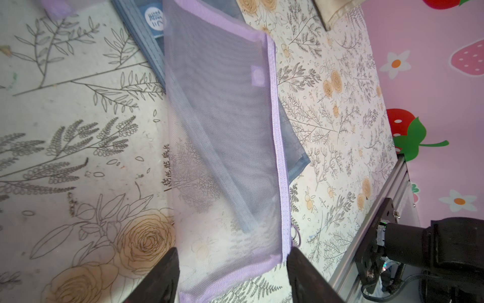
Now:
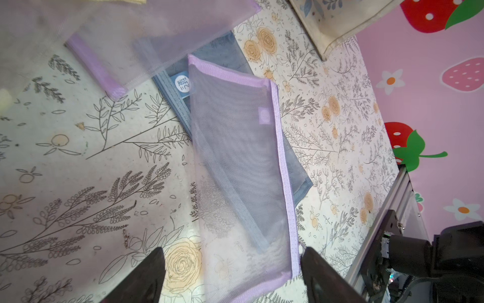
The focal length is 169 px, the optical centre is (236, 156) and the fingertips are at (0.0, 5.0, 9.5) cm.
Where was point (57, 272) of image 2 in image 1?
out of view
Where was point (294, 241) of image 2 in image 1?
[286, 221]
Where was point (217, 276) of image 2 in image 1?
[195, 256]
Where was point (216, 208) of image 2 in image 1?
[195, 178]
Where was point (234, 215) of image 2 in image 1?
[217, 188]
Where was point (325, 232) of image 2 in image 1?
[320, 215]
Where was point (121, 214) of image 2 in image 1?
[65, 173]
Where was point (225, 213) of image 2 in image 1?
[207, 185]
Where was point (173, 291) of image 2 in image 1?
[137, 272]
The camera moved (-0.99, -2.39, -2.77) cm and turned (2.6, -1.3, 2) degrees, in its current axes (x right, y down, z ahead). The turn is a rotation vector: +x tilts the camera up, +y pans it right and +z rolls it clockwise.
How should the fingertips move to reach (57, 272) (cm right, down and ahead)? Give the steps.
Same point in image 1: out of view, so can't triangulate
Depth by eye ≈ 10.6 cm
Right of the camera ≈ -11.3 cm
Down from the camera ≈ 6.8 cm
Offset = (right, down, depth) − fingertips = (-11.3, 6.8, 10.6) − (0.0, 5.0, 9.5) = (-11.3, 1.8, 1.1) cm
Between the fingers? no
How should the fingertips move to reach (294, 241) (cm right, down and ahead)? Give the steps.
Same point in image 1: (286, 221)
Lens distortion: small, but non-square pixels can throw off triangulation
Depth by eye ≈ 21.5 cm
Right of the camera ≈ 7.4 cm
Down from the camera ≈ 10.0 cm
Offset = (right, down, depth) − fingertips = (7.4, 10.0, 21.5) − (0.0, 5.0, 9.5) = (7.4, 5.0, 12.0) cm
Between the fingers? no
